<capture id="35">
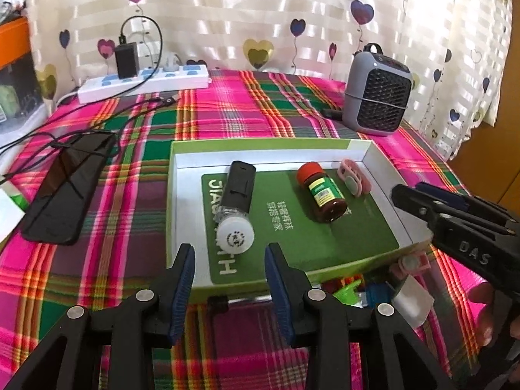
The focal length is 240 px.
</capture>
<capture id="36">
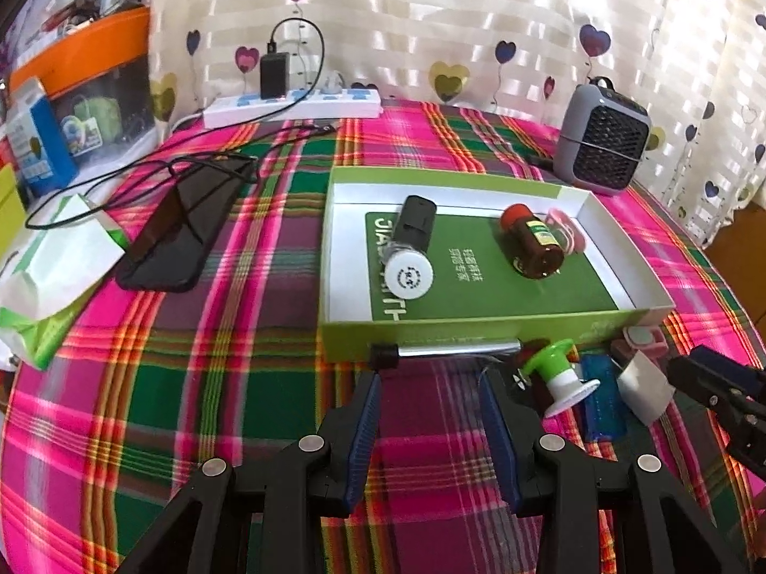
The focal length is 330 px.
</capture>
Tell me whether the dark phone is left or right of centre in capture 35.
Left.
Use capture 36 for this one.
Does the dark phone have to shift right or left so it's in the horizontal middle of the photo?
Right.
